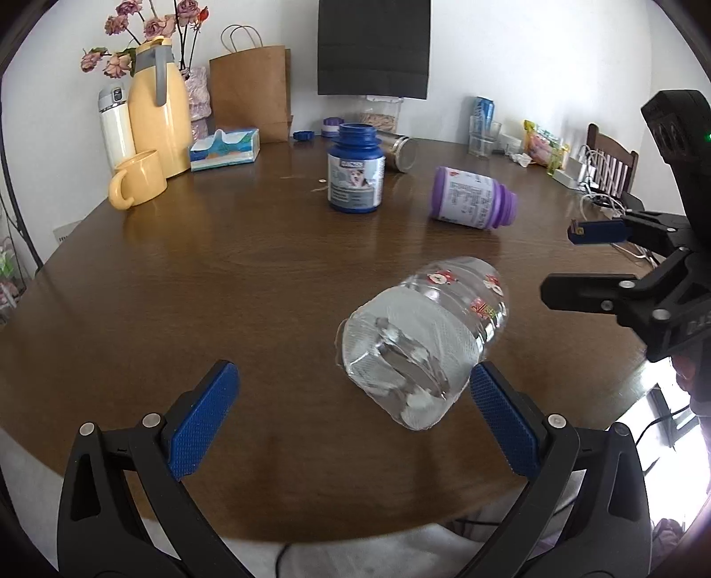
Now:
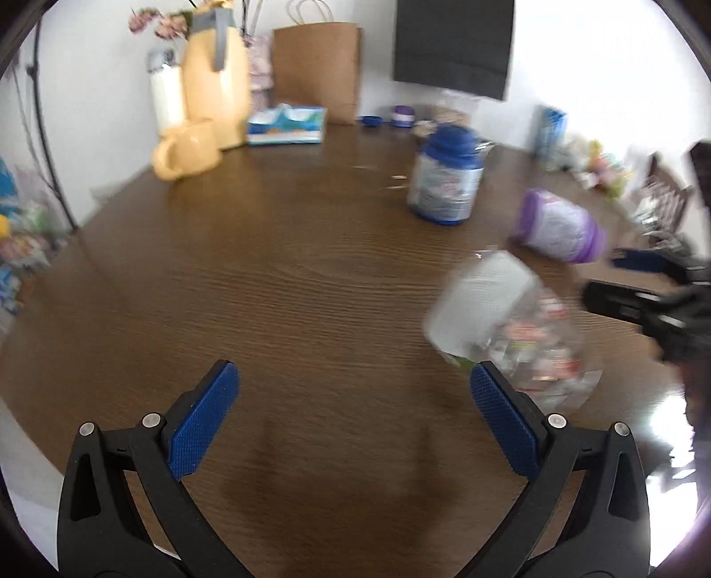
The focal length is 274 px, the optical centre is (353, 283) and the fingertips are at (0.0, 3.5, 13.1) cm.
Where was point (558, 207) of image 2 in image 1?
[462, 178]
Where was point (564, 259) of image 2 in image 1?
[478, 225]
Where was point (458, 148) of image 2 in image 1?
[360, 142]
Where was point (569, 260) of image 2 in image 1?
[483, 225]
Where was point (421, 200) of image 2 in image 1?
[332, 195]
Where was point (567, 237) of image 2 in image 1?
[474, 203]
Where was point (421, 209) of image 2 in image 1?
[335, 202]
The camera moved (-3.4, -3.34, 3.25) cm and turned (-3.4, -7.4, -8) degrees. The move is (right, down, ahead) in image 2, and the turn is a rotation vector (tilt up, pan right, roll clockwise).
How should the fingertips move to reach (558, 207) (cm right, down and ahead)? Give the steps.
In image 1: (462, 178)
Lens distortion: too large to triangulate
Depth ≈ 20.6 cm
Right of the camera ≈ 20.2 cm
Down from the camera ≈ -7.4 cm
Offset = (right, down, depth) - fingertips = (20.2, -7.4, 20.6) - (0.0, 3.5, 13.1) = (20.2, -10.9, 7.5) cm
Would the fingertips close on that exact spot? no
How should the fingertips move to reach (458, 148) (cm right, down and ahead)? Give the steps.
In image 1: (360, 142)
Lens distortion: too large to triangulate
Depth ≈ 21.4 cm
Right of the camera ≈ 9.5 cm
Down from the camera ≈ -12.2 cm
Offset = (right, down, depth) - fingertips = (9.5, -12.2, 21.4) - (0.0, 3.5, 13.1) = (9.5, -15.7, 8.3) cm
Would the fingertips close on that exact spot? no
